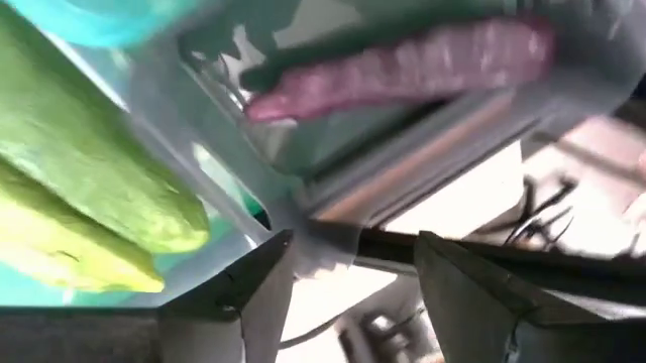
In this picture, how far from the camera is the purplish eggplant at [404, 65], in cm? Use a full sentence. Relative to the camera, the purplish eggplant at [404, 65] sits at a depth of 16.5cm.
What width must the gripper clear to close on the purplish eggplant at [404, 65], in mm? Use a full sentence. Measured across, the purplish eggplant at [404, 65] comes to 29mm.
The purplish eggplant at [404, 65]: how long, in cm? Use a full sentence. The estimate for the length of the purplish eggplant at [404, 65] is 15.8cm.
